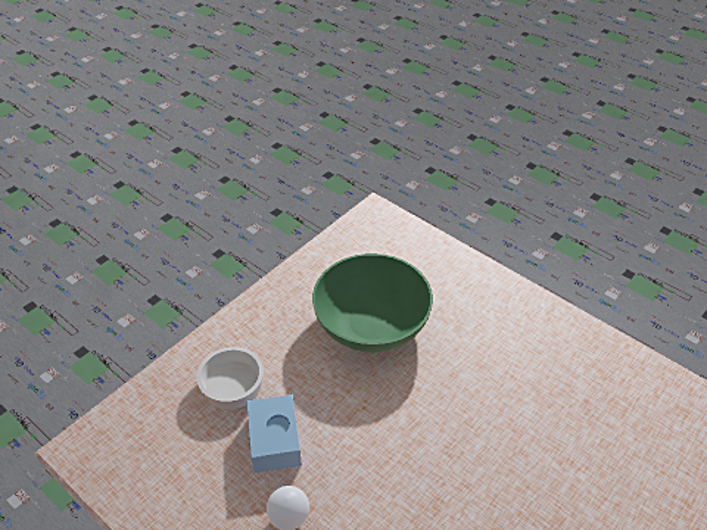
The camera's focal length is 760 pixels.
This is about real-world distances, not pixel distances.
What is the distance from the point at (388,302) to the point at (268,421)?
0.216 m

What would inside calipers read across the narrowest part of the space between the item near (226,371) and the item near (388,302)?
0.075 m

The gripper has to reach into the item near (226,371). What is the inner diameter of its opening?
0.062 m

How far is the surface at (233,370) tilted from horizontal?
1°

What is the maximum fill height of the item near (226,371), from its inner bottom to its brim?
0.017 m

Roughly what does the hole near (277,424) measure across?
0.024 m

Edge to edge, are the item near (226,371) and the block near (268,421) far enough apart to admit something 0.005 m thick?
Yes

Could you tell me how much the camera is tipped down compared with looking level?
46°

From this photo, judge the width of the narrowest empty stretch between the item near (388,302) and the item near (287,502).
0.165 m

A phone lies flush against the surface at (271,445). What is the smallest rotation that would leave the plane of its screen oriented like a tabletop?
0°

